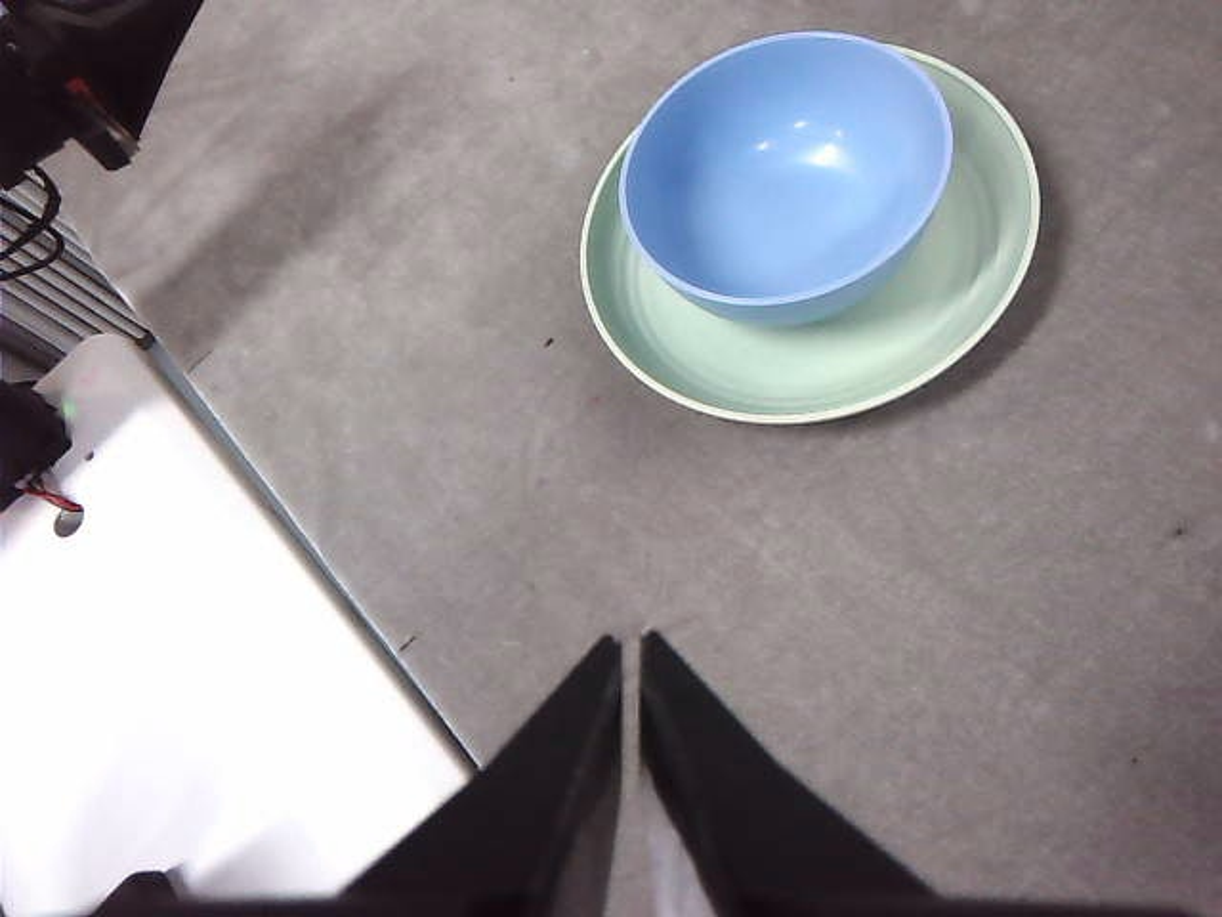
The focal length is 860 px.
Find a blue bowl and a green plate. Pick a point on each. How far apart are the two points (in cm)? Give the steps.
Blue bowl: pixel (787, 172), depth ≈ 40.6 cm
Green plate: pixel (837, 367), depth ≈ 37.2 cm
Offset in the image plane ≈ 9.6 cm
Depth offset = 40.6 − 37.2 = 3.4 cm
Straight-line distance = √(offset in the image plane² + depth offset²) = √(9.6² + 3.4²) = 10.2 cm
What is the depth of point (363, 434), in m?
0.43
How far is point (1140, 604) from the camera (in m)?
0.31
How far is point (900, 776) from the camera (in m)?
0.31
